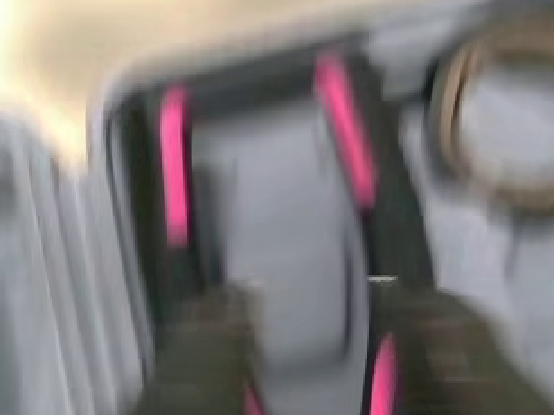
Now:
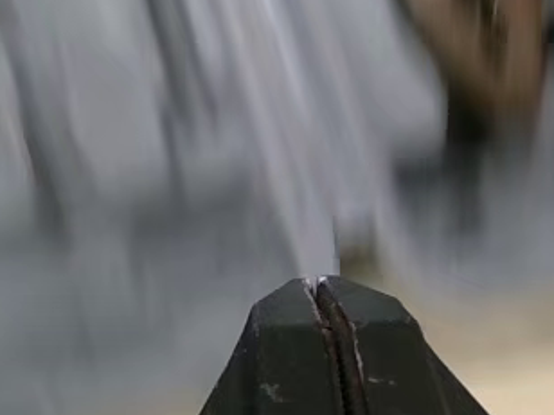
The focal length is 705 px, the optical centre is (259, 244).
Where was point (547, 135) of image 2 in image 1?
out of view
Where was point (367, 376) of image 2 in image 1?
on the gripper
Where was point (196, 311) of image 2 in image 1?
out of view
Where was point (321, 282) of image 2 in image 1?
out of view
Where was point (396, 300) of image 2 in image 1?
out of view
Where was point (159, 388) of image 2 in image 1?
out of view
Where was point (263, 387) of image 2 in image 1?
on the gripper
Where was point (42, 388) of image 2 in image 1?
out of view
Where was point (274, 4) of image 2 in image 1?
out of view
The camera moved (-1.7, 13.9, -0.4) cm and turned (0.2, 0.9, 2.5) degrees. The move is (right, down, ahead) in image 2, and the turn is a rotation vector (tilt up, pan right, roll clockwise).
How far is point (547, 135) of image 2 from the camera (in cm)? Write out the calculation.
In image 1: out of view, so can't triangulate
Depth by eye ≈ 13.7 cm
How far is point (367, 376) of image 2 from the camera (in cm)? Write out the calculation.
In image 1: it moves with the camera, so can't triangulate
Depth by eye ≈ 6.9 cm
